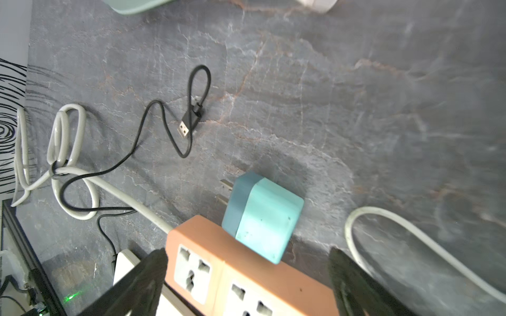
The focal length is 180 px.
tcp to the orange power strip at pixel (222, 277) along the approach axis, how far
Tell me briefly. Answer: Roughly 1.4 centimetres.
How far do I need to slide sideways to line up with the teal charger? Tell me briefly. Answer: Approximately 0.8 centimetres to the right.
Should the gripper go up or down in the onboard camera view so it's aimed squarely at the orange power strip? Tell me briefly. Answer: Down, toward the orange power strip.
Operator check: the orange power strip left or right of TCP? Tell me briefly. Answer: left
